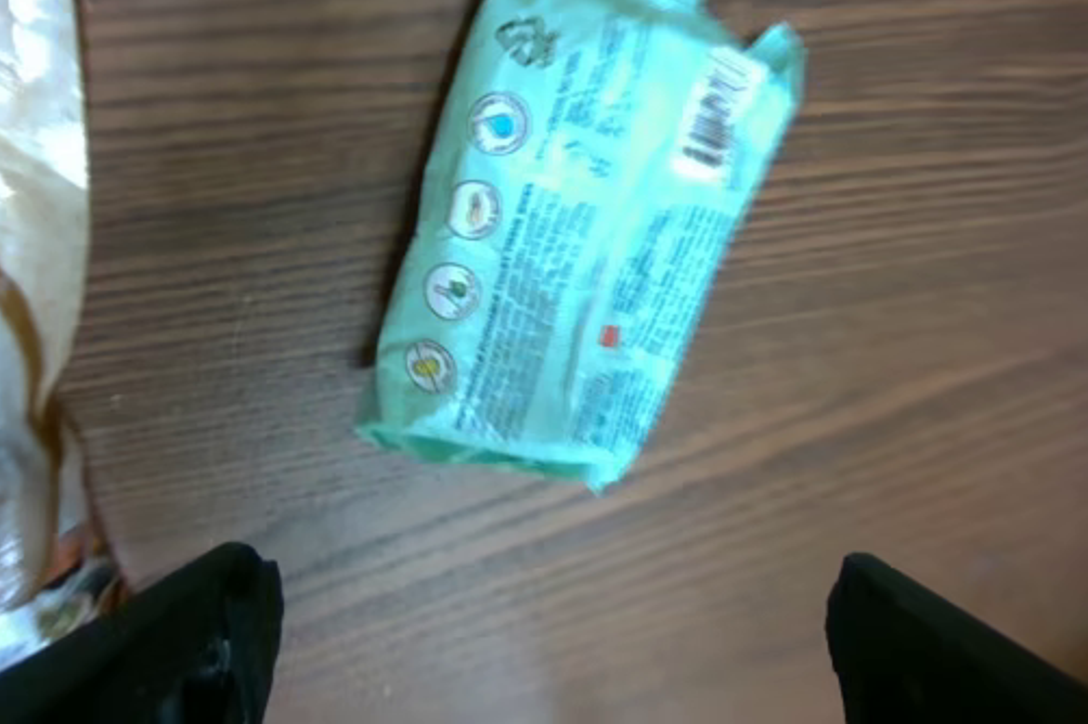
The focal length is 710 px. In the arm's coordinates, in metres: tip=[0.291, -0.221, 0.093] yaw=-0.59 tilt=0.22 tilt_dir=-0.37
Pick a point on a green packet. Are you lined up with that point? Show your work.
Green packet: pixel (614, 124)
Spot straight below the gripper: (471, 354)
Gap right in the picture ≈ 0.033 m
Gap up in the picture ≈ 0.051 m
Picture right, in the arm's axes = (cos(yaw), sin(yaw)) = (cos(-0.59), sin(-0.59)) = (0.831, -0.556)
Picture up, in the arm's axes = (-sin(yaw), cos(yaw)) = (0.556, 0.831)
Move = gap right × picture right + gap up × picture up = 0.033 × (0.831, -0.556) + 0.051 × (0.556, 0.831) = (0.056, 0.024) m
Target = tip + move = (0.291, -0.221) + (0.056, 0.024) = (0.347, -0.197) m
Length of the move = √(0.056² + 0.024²) = 0.061 m
Lined up (within 0.02 m)? 0.061 ≥ 0.02, so no
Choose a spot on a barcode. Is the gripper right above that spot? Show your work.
Barcode: pixel (724, 87)
Spot straight below the gripper: (471, 354)
Gap right in the picture ≈ 0.060 m
Gap up in the picture ≈ 0.058 m
Picture right, in the arm's axes = (cos(yaw), sin(yaw)) = (cos(-0.59), sin(-0.59)) = (0.831, -0.556)
Picture up, in the arm's axes = (-sin(yaw), cos(yaw)) = (0.556, 0.831)
Move = gap right × picture right + gap up × picture up = 0.060 × (0.831, -0.556) + 0.058 × (0.556, 0.831) = (0.082, 0.015) m
Target = tip + move = (0.291, -0.221) + (0.082, 0.015) = (0.373, -0.206) m
Length of the move = √(0.082² + 0.015²) = 0.083 m
Lined up (within 0.02 m)? 0.083 ≥ 0.02, so no
